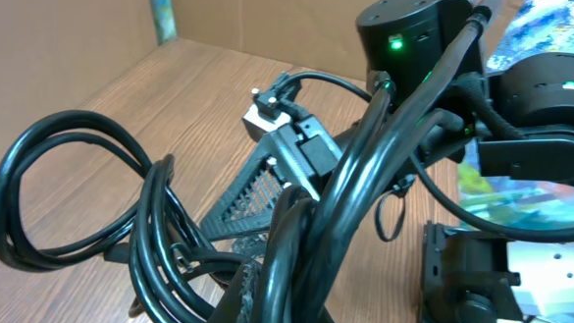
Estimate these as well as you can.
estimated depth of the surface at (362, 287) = 460 millimetres
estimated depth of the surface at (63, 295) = 416 millimetres
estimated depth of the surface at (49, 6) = 571 millimetres
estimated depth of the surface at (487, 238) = 340 millimetres
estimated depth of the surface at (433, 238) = 504 millimetres
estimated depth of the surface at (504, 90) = 214 millimetres
